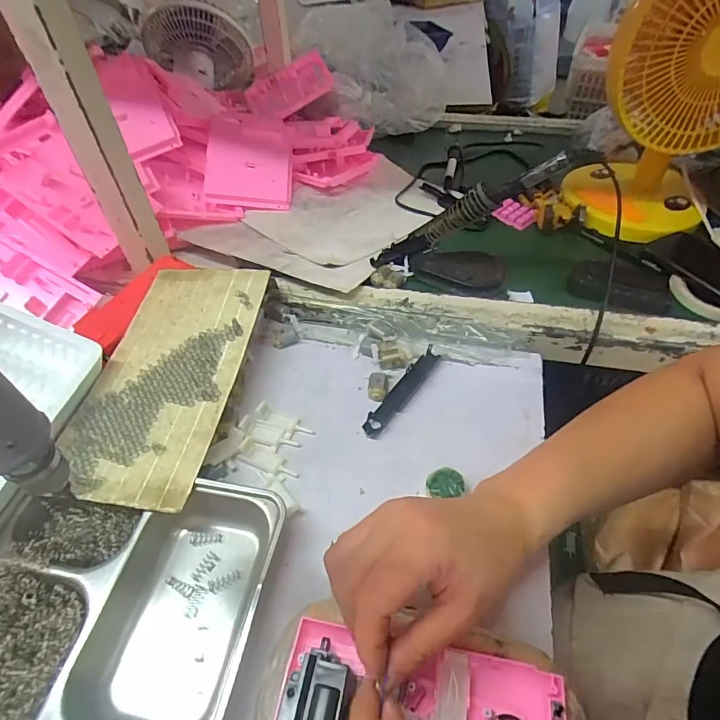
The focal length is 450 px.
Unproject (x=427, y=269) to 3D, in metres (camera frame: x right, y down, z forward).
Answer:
(0.085, -0.114, 0.562)

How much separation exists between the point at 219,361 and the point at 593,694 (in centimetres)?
42.1

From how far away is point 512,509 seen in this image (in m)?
0.273

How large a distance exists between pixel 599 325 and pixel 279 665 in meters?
0.437

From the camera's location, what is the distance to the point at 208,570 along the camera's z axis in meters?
0.352

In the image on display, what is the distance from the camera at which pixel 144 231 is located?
0.517 m

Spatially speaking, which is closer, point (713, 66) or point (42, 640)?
point (42, 640)

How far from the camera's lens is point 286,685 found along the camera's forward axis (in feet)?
0.861

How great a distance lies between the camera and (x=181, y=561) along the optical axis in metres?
0.355

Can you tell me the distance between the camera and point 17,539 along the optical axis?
0.331 metres

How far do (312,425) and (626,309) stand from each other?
0.378 m

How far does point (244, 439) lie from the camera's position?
41.4 centimetres

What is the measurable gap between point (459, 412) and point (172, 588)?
29.0 centimetres

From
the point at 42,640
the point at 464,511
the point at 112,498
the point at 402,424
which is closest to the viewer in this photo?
the point at 464,511

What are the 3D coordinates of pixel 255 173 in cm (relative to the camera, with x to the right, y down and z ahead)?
(-16.1, -28.7, 68.4)

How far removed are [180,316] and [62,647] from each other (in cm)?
29.7

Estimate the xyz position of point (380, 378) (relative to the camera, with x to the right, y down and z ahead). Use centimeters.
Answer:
(2.1, 1.8, 45.4)

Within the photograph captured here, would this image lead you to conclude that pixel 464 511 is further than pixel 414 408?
No

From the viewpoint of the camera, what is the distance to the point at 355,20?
97.9 centimetres

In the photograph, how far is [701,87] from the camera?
490 mm

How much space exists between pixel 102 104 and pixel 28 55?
0.060 m

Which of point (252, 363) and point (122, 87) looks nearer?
point (252, 363)

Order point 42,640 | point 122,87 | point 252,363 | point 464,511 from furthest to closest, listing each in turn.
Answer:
point 122,87 > point 252,363 > point 42,640 > point 464,511
